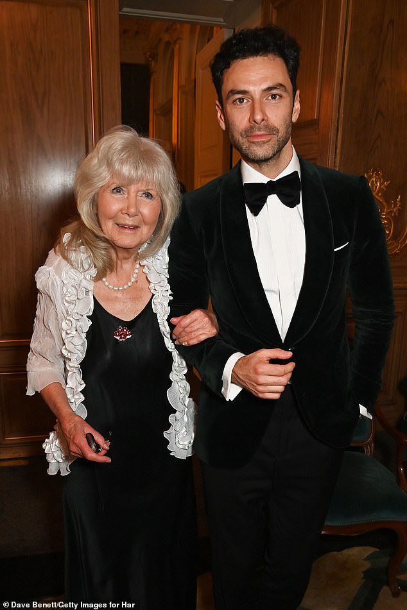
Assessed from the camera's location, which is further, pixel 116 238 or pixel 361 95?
pixel 361 95

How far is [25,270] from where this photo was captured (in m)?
3.45

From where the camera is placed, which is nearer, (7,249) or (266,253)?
(266,253)

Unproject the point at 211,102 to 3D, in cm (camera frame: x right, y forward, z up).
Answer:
(7, 460, 179)

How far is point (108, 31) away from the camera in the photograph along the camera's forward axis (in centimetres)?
323

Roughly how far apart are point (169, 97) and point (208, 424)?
6.55 m

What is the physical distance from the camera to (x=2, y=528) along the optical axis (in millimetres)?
2846

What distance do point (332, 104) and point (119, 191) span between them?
2145 mm

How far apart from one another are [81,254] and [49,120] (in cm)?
199

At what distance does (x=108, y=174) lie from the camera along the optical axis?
1562mm

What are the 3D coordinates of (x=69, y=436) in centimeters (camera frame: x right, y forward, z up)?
(-40, 154, -39)

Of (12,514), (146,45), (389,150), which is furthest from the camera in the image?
(146,45)

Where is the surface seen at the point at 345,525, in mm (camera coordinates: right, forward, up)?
(577, 2127, -897)

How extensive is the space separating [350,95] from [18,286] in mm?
2470

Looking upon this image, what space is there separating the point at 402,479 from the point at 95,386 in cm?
182

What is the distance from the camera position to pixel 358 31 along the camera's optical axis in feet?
10.5

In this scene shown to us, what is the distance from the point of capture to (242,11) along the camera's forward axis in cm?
391

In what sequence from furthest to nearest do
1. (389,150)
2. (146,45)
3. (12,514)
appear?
(146,45) > (389,150) > (12,514)

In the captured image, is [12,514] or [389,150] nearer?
[12,514]

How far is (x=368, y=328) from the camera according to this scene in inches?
66.4

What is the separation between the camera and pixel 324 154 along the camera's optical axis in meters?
3.32

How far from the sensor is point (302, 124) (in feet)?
11.4

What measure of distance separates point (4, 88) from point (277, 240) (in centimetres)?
245
